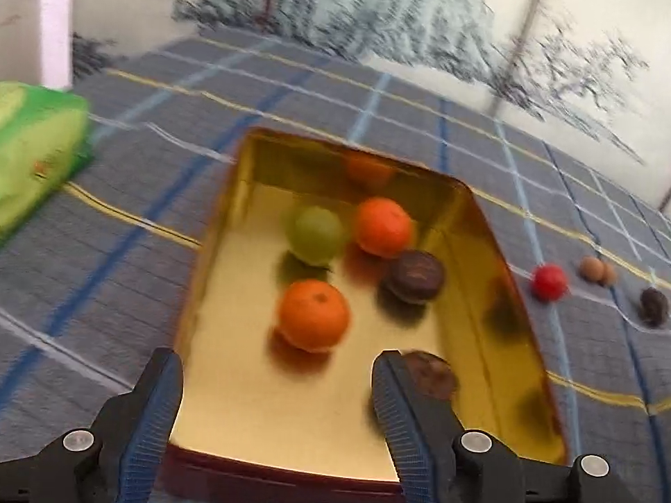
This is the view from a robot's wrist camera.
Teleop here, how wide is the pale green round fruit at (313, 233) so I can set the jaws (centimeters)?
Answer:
3.8 cm
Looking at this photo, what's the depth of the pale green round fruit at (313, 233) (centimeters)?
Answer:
25.7 cm
